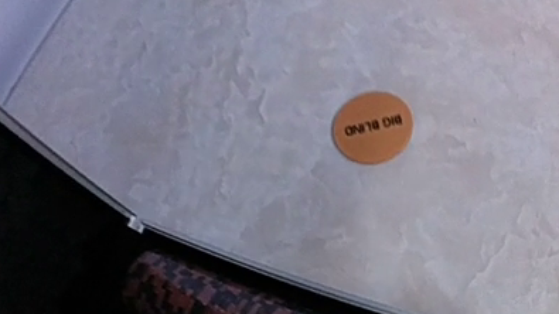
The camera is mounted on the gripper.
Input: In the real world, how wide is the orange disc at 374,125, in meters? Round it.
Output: Around 0.05 m
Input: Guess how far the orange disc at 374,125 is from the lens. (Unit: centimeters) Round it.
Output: Around 30 cm
